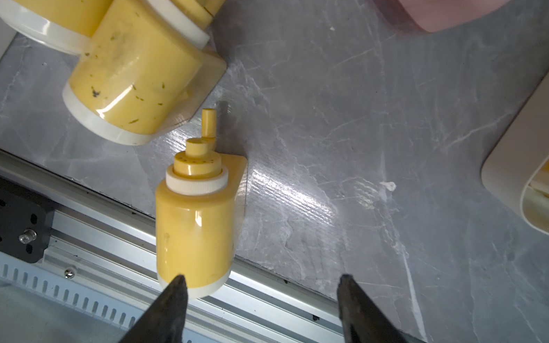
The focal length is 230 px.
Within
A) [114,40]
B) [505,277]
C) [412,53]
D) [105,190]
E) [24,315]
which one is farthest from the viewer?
[24,315]

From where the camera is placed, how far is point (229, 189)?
0.14 m

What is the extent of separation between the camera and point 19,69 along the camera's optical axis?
176mm

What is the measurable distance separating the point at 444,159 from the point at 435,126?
2.8 centimetres

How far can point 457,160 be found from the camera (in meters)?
0.20

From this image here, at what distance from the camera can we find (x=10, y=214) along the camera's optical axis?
21.0cm

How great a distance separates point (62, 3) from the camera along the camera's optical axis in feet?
0.30

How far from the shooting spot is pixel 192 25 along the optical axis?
100 millimetres

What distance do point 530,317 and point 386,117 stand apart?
0.792ft

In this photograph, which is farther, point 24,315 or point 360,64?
point 24,315

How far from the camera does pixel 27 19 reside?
91 mm

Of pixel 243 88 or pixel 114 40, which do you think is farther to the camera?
pixel 243 88

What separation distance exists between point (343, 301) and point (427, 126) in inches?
6.08

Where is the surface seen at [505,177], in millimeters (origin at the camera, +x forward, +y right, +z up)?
(175, 163, -3)

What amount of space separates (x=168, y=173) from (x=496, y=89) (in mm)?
237

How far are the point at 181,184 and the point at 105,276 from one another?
19.8 centimetres

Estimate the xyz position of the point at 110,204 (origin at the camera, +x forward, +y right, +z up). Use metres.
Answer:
(0.217, -0.157, -0.029)

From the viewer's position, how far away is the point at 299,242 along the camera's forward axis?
0.740 feet

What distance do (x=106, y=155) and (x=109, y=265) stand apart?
0.11m

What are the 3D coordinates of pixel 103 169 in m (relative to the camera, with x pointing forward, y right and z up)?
(0.204, -0.155, 0.002)

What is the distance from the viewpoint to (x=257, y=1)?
160 millimetres

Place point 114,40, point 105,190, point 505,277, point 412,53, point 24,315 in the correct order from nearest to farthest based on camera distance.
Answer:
point 114,40 → point 412,53 → point 105,190 → point 505,277 → point 24,315

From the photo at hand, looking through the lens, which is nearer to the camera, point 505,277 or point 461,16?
point 461,16
